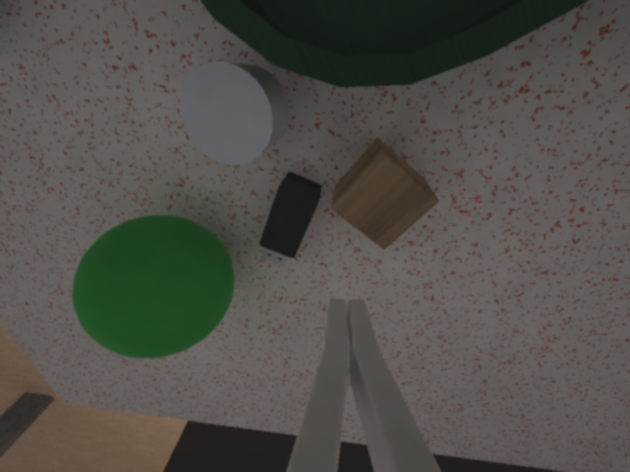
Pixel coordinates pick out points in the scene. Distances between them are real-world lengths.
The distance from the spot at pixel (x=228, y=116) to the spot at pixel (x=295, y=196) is 45 mm.
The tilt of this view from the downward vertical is 30 deg.
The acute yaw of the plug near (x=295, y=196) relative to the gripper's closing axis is 70 deg.
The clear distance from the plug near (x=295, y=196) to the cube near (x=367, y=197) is 6 mm.
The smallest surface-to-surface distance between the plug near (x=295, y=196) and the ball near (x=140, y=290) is 15 mm.
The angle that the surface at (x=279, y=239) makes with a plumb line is 90 deg.
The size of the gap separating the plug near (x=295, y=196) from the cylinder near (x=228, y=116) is 14 mm.
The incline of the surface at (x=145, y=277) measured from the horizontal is 50 deg.
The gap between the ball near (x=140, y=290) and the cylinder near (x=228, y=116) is 36 mm.
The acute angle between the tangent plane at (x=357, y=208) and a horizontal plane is 0 deg.
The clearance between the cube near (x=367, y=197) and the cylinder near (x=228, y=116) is 33 mm.
